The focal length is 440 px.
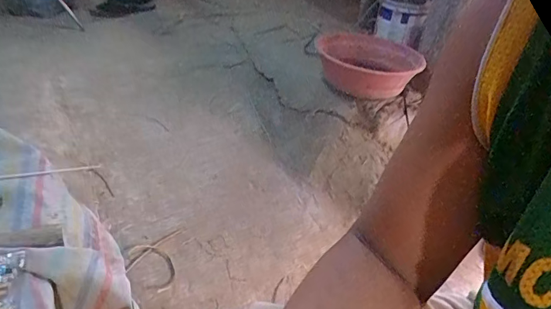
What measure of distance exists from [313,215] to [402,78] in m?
0.462

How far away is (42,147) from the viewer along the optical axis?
1.009m

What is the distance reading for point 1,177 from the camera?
1.626ft

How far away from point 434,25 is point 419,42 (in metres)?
0.060

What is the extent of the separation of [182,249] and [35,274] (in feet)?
2.012

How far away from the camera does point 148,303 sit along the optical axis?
3.004 feet

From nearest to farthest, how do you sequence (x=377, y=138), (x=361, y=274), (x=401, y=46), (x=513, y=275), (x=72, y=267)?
1. (x=513, y=275)
2. (x=361, y=274)
3. (x=72, y=267)
4. (x=377, y=138)
5. (x=401, y=46)

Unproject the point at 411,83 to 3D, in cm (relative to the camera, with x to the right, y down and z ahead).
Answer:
(39.4, -20.4, 126.3)

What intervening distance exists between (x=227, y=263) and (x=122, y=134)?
46.0 cm

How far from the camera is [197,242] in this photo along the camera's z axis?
3.372 feet

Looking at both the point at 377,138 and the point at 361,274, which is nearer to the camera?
the point at 361,274

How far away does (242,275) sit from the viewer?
40.28 inches

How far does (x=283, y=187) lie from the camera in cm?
121.6

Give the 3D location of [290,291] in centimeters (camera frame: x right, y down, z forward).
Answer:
(3.6, 33.0, 105.3)

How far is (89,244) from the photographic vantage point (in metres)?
0.504

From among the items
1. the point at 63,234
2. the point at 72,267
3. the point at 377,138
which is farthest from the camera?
the point at 377,138

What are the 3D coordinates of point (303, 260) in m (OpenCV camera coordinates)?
(0.072, 0.269, 1.110)

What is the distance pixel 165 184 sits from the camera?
109.7cm

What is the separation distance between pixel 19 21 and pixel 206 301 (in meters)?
0.781

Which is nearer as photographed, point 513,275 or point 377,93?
point 513,275

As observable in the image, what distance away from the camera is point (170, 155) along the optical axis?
3.842 ft

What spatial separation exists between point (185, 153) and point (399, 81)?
633 mm

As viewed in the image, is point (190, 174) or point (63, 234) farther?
point (190, 174)
